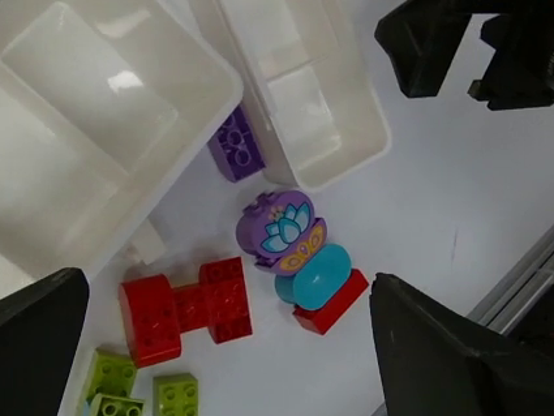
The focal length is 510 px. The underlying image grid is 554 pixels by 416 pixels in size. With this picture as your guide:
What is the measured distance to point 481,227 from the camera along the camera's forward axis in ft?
1.850

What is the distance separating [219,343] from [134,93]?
0.662 feet

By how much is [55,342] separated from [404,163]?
43.6 centimetres

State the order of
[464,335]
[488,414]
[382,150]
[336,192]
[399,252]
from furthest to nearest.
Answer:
[399,252], [336,192], [382,150], [464,335], [488,414]

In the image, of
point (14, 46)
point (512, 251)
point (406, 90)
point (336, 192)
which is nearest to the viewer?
point (406, 90)

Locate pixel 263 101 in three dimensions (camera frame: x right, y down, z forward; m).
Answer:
(-0.010, -0.077, 0.374)

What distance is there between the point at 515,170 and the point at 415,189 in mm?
148

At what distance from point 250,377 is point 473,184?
31.3cm

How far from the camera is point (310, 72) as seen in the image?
0.458 metres

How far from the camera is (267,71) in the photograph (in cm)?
43.7

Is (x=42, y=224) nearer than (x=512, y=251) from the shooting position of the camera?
Yes

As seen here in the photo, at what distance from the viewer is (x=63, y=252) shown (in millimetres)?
358

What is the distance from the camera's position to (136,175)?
377 mm

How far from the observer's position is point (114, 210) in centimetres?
34.8

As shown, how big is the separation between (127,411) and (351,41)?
0.318 meters

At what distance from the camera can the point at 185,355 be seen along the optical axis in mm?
404

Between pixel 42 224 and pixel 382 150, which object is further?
pixel 382 150

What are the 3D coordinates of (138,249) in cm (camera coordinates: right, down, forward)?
(-9.9, 3.0, 35.9)

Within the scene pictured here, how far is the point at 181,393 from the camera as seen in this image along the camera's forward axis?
385mm

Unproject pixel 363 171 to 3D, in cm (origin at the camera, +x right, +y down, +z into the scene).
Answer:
(8.0, -3.4, 48.8)

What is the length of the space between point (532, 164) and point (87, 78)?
19.32 inches

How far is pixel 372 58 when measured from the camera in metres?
0.494

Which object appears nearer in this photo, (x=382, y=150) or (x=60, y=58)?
(x=60, y=58)
